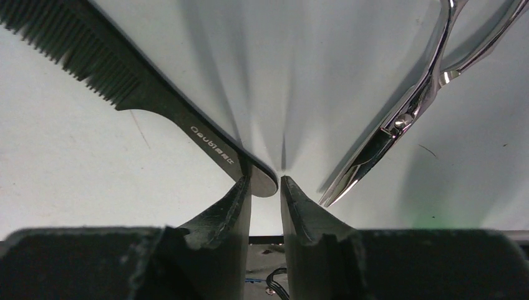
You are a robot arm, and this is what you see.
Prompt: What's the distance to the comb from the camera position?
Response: 10.5 centimeters.

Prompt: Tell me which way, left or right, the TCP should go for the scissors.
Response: Right.

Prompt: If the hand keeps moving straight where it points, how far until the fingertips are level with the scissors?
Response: 0.8 centimeters.

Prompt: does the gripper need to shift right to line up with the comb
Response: No.

